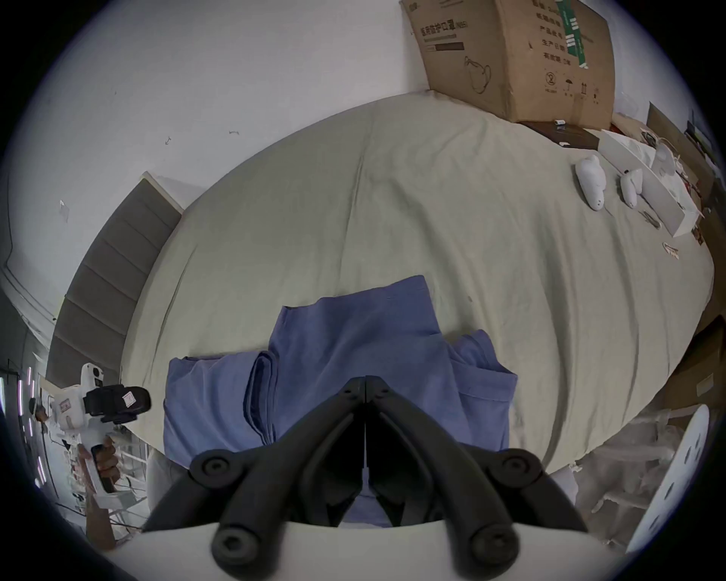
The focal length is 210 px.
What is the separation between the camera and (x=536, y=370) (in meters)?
0.135

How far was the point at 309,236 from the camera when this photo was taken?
306 millimetres

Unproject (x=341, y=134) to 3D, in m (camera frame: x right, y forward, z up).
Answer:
(-0.063, 0.530, 0.466)

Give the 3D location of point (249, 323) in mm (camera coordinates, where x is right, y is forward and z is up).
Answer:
(-153, 263, -44)

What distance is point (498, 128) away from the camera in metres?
0.333

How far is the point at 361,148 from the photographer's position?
42.2 centimetres

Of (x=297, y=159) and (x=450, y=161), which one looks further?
(x=297, y=159)

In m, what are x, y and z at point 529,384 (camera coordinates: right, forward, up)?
(0.138, 0.132, -0.077)

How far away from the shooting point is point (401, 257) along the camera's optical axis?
23.4 centimetres

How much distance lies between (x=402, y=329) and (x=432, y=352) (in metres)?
0.038

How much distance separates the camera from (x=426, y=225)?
0.807 feet

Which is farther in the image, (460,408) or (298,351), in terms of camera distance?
(298,351)

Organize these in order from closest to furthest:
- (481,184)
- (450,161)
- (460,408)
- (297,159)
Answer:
(460,408) → (481,184) → (450,161) → (297,159)

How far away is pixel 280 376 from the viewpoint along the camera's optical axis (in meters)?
0.194

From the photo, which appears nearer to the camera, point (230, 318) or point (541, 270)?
point (541, 270)

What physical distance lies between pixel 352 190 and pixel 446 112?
43.5 cm

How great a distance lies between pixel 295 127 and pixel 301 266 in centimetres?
90.4

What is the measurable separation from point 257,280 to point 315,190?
0.665ft

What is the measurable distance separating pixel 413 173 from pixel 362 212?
114 millimetres

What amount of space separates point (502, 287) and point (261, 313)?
28.5 cm

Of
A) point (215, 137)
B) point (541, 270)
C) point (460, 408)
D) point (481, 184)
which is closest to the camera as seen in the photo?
point (460, 408)

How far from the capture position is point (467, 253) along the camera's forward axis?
0.210 metres

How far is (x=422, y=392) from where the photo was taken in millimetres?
139
